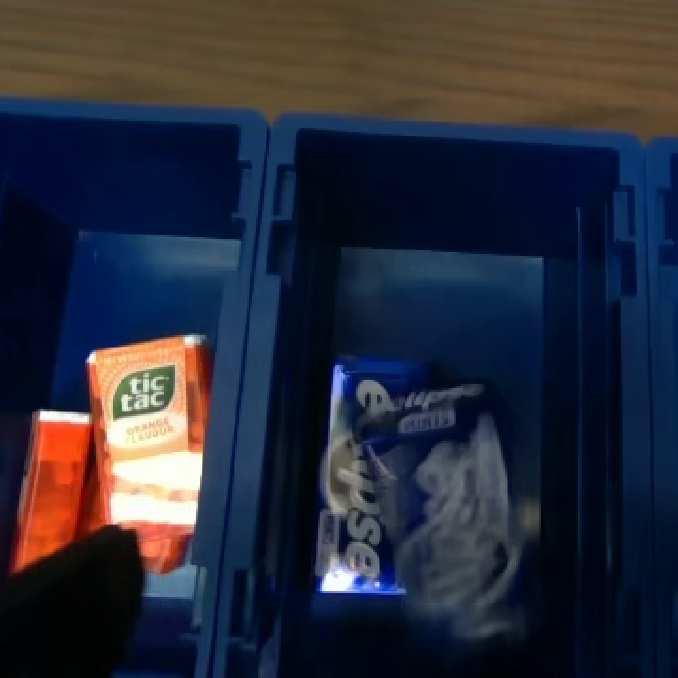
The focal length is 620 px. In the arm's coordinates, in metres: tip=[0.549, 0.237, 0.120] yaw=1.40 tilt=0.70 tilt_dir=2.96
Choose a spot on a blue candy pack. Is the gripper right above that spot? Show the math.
Blue candy pack: at (396, 492)
Spot straight below the gripper: (425, 504)
Error right in the picture ≈ -0.010 m
Error up in the picture ≈ 0.003 m
Picture right, in the arm's axes = (cos(yaw), sin(yaw)) = (cos(1.40), sin(1.40)) = (0.170, 0.985)
Picture up, in the arm's axes = (-sin(yaw), cos(yaw)) = (-0.985, 0.170)
Move = error right · picture right + error up · picture up = -0.010 · (0.170, 0.985) + 0.003 · (-0.985, 0.170) = (-0.005, -0.009) m
New position = tip + move = (0.549, 0.237) + (-0.005, -0.009) = (0.544, 0.228) m
Distance to move = √((-0.005)² + (-0.009)²) = 0.010 m
Lined up (within 0.02 m)? 0.010 < 0.02, so yes
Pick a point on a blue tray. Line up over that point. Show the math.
Blue tray: at (266, 283)
Spot straight below the gripper: (425, 504)
Error right in the picture ≈ -0.042 m
Error up in the picture ≈ 0.055 m
Picture right, in the arm's axes = (cos(yaw), sin(yaw)) = (cos(1.40), sin(1.40)) = (0.170, 0.985)
Picture up, in the arm's axes = (-sin(yaw), cos(yaw)) = (-0.985, 0.170)
Move = error right · picture right + error up · picture up = -0.042 · (0.170, 0.985) + 0.055 · (-0.985, 0.170) = (-0.061, -0.032) m
New position = tip + move = (0.549, 0.237) + (-0.061, -0.032) = (0.488, 0.205) m
Distance to move = √((-0.061)² + (-0.032)²) = 0.069 m
Lined up before moving (within 0.02 m)? 0.069 ≥ 0.02, so no
